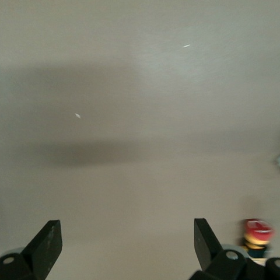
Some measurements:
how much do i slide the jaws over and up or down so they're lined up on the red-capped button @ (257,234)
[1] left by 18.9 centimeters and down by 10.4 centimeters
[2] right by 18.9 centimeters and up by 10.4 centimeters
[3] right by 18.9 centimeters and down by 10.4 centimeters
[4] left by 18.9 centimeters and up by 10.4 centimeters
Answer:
3
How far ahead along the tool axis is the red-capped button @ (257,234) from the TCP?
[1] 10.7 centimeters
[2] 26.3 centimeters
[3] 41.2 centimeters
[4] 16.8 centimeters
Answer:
4
